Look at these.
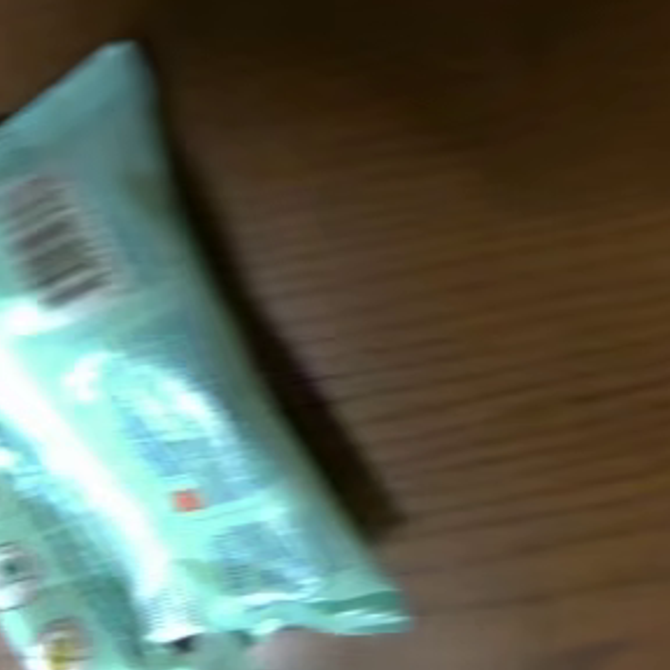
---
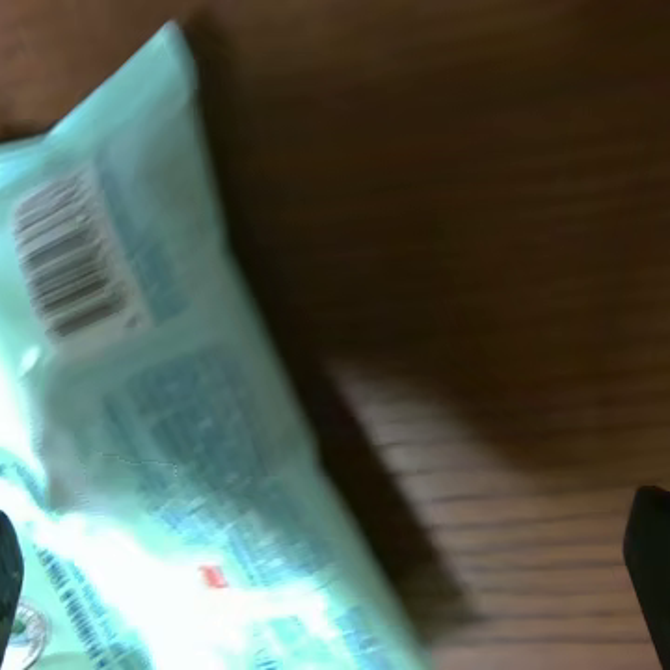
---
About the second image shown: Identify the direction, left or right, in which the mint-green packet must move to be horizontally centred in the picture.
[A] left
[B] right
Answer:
[B] right
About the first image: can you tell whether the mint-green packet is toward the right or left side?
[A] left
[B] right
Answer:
[A] left
